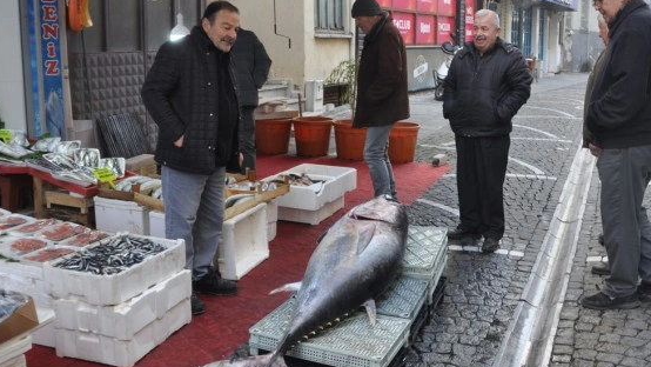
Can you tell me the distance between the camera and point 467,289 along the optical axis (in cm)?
551

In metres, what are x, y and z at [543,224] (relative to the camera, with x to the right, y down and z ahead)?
(2.27, 0.42, 7.45)

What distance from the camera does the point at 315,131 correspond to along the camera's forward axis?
34.4ft

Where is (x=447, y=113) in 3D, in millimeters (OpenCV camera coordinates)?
(1080, -620, 6404)

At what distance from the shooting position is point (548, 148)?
12.5 m

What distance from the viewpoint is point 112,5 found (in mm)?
8381

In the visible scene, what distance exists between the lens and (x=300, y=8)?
1329 centimetres

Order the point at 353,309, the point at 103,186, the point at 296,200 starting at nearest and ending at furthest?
the point at 353,309 < the point at 103,186 < the point at 296,200

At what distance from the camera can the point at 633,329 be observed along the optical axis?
4697 mm

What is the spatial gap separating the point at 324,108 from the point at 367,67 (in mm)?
6669

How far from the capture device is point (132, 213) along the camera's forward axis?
5.67 metres

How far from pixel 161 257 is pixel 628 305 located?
3238mm

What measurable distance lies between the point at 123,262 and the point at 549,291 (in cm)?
332

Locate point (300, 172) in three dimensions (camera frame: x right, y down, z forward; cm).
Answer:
(-27, -12, 779)

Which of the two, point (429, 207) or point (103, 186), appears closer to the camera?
point (103, 186)

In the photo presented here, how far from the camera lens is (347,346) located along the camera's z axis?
3685 mm

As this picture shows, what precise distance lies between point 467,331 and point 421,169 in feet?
18.1

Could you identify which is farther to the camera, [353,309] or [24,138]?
[24,138]

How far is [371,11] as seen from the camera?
6.88 metres

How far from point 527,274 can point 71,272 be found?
11.8 feet

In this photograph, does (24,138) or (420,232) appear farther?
(24,138)

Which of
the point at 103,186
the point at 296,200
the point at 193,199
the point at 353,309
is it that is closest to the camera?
the point at 353,309

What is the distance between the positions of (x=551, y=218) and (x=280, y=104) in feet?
17.1
